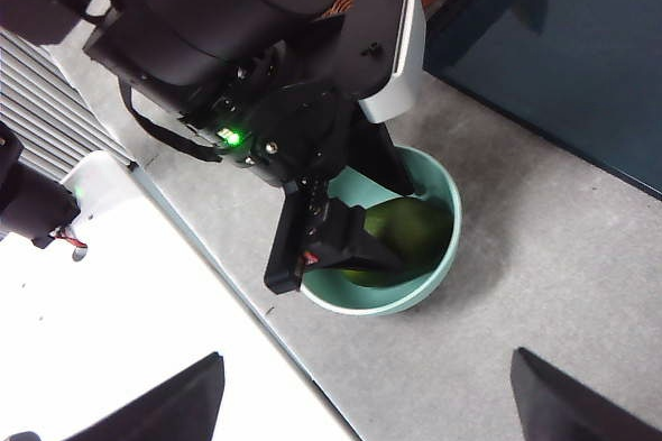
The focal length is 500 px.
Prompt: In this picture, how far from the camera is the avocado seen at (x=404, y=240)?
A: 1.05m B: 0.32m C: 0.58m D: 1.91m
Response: B

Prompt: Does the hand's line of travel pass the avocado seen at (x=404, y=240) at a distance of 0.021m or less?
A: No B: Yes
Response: A

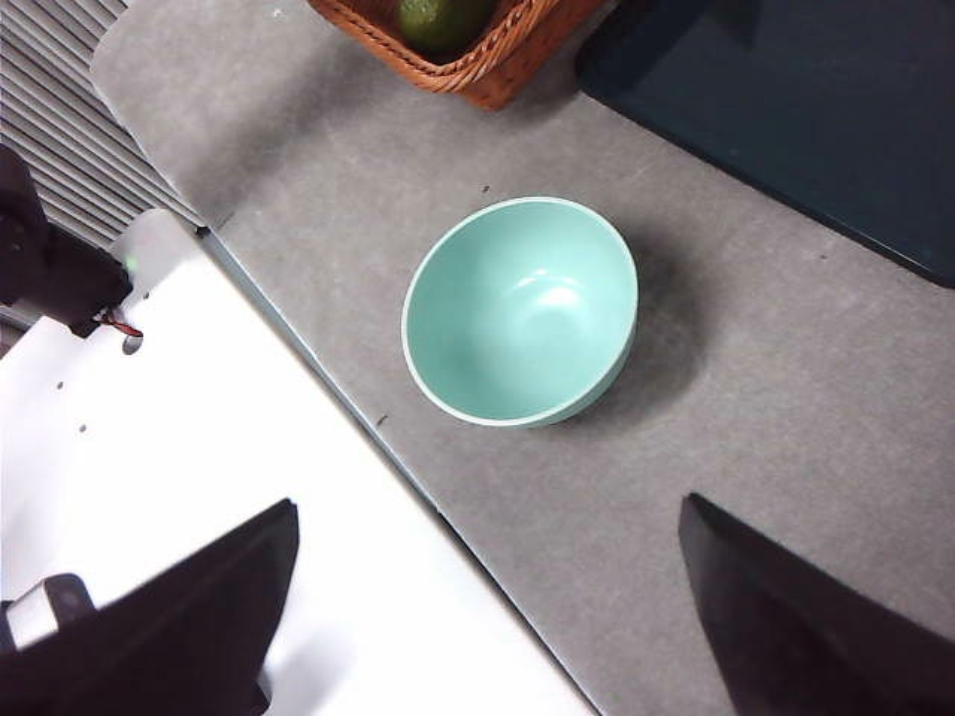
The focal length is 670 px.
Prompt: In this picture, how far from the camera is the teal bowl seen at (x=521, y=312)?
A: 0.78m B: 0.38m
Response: B

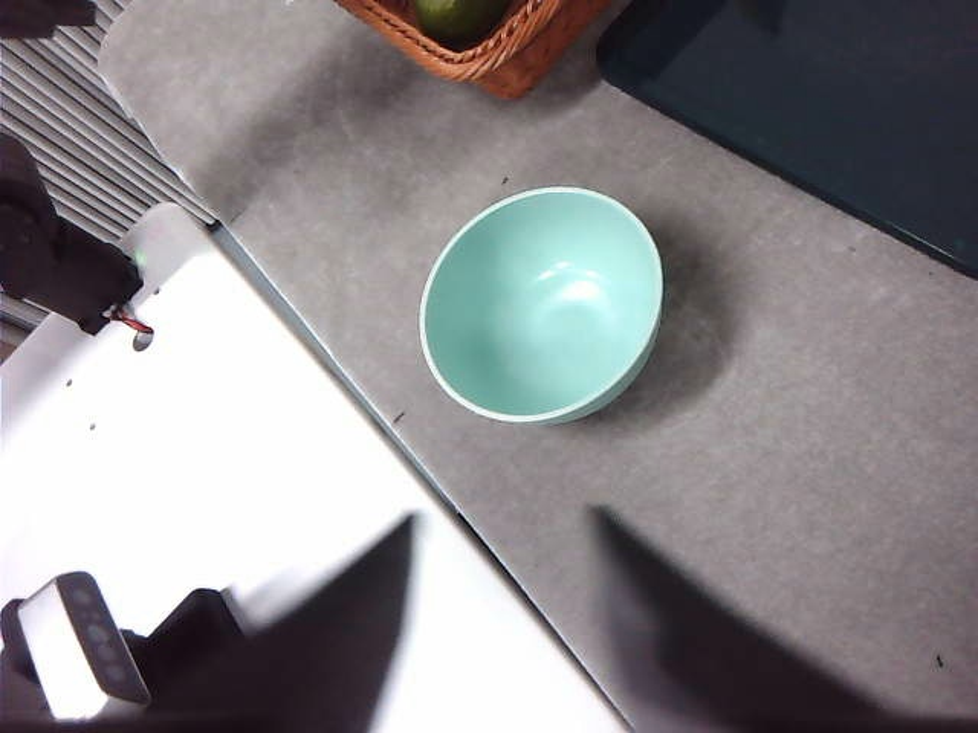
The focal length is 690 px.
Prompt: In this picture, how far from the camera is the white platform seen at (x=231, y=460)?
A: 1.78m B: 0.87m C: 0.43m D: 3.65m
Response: C

